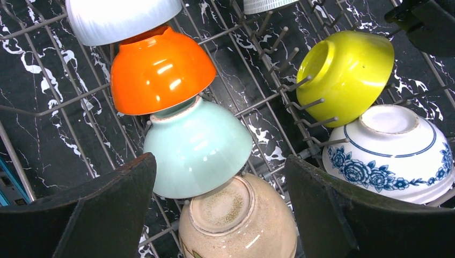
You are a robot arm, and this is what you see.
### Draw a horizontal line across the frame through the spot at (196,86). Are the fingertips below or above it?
Below

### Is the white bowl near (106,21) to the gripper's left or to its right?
Left

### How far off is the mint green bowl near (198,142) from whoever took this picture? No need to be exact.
~20 cm

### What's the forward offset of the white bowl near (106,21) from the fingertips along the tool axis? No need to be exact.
~12 cm

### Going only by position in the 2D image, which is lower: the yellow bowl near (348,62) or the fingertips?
The fingertips

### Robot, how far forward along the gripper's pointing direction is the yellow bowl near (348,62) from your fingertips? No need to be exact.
~11 cm

